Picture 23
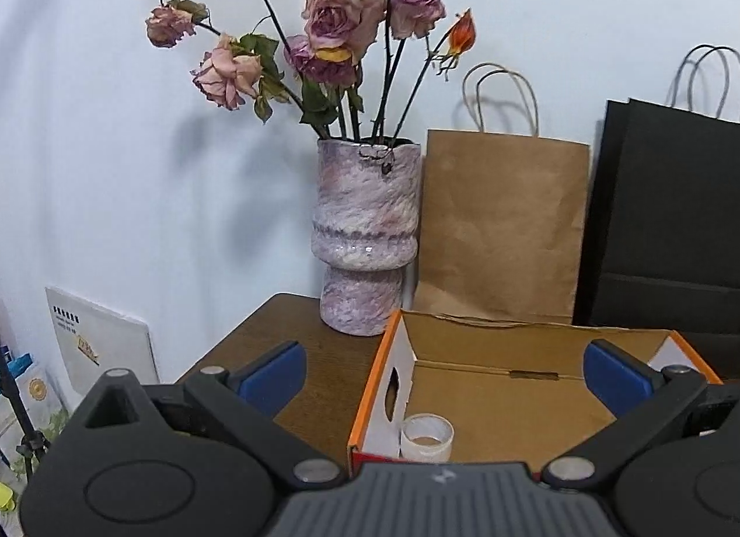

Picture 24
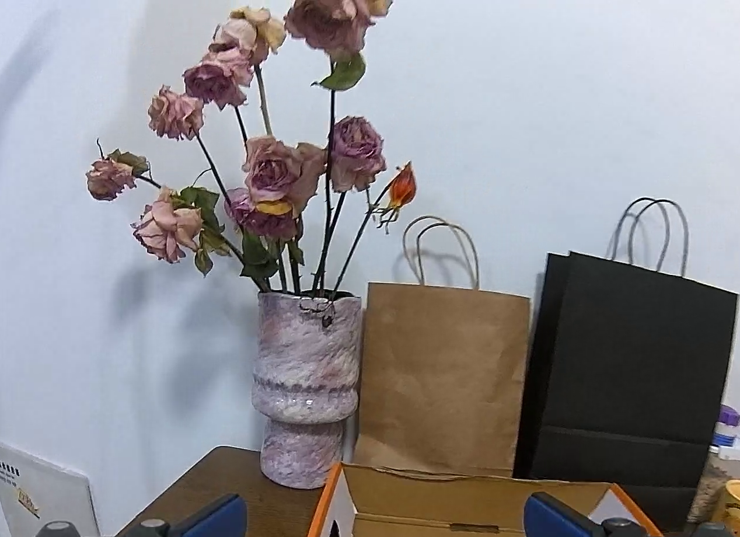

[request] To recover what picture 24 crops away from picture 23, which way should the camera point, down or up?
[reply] down
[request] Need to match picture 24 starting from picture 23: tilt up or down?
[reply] up
